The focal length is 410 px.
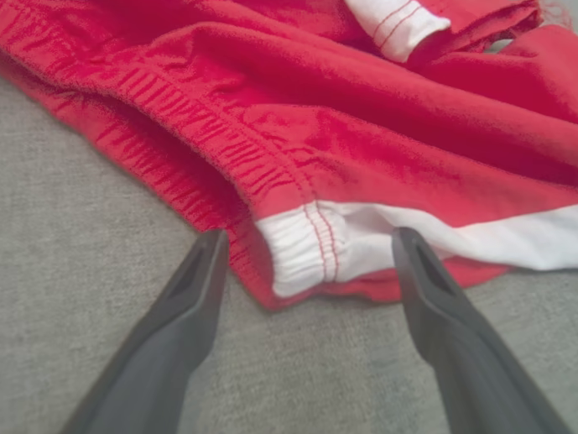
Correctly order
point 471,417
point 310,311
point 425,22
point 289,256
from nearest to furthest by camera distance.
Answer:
point 471,417 < point 289,256 < point 310,311 < point 425,22

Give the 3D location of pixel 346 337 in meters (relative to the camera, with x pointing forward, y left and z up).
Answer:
(0.120, -0.017, -0.035)

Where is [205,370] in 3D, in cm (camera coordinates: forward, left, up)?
(10.7, 2.1, -3.9)

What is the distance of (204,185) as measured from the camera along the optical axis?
129mm

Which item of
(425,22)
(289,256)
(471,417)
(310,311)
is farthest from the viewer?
(425,22)

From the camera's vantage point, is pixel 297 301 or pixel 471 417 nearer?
pixel 471 417

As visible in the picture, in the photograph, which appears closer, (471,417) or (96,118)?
(471,417)

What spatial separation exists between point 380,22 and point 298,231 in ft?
0.32

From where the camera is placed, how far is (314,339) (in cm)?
11.7

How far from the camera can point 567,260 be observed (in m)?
0.14

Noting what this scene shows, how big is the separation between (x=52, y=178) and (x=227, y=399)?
0.271ft

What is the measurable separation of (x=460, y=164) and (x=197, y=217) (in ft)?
0.29

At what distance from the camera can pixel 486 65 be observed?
16.3cm

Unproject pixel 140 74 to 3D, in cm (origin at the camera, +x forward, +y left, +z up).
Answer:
(12.6, 4.5, 4.3)

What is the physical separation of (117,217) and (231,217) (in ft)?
0.11

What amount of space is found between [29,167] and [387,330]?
0.388 ft

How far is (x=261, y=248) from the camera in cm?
11.8

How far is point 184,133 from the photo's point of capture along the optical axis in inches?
4.59

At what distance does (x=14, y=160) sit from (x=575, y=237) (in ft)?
0.62

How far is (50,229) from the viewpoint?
118 millimetres

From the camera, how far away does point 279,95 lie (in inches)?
5.34

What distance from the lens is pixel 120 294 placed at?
0.369 ft
